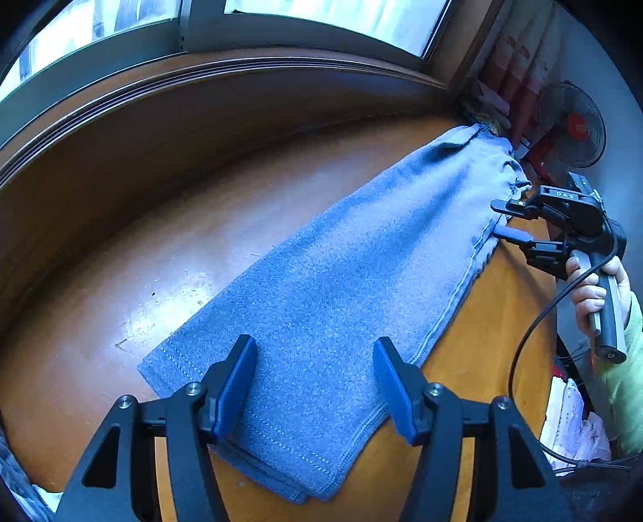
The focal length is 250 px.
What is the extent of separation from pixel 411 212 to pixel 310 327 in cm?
14.9

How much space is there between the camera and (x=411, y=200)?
22.9 centimetres

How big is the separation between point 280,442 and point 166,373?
0.072m

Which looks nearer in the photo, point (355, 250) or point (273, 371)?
point (273, 371)

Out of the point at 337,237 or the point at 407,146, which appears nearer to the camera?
the point at 337,237

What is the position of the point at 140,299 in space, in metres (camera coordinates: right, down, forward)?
(-0.123, 0.018, 0.139)

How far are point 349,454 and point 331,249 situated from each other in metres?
0.135

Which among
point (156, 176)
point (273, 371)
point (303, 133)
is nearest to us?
point (273, 371)

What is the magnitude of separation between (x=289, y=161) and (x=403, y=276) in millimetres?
169

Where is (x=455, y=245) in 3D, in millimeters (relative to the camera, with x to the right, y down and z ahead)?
(137, -27, 217)

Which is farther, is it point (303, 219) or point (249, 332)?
point (303, 219)

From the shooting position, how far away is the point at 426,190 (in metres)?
0.247

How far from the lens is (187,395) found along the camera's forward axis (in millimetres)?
71

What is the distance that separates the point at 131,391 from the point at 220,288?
9.5 cm

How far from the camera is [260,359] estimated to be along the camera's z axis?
0.422 ft

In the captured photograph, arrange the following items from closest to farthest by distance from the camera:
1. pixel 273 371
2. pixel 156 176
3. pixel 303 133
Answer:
pixel 273 371 < pixel 156 176 < pixel 303 133

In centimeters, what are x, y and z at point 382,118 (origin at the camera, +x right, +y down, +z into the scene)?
(12.2, -29.2, 38.8)

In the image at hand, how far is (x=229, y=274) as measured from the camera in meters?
0.164

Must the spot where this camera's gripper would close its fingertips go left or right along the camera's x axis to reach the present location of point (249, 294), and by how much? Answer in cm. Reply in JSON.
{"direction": "left", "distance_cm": 4.1}

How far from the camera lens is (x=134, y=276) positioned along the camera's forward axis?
0.479 feet

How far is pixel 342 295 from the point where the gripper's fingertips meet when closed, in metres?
0.041

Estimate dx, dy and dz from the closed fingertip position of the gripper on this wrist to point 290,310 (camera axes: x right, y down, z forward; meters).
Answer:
(-0.016, -0.013, 0.017)

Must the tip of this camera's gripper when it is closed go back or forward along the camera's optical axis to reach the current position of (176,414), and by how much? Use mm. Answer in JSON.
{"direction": "back", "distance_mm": 70}

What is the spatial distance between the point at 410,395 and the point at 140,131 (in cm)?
23.6

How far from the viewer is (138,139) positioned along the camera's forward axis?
134mm

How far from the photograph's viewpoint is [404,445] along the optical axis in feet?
0.392

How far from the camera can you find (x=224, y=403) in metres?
0.074
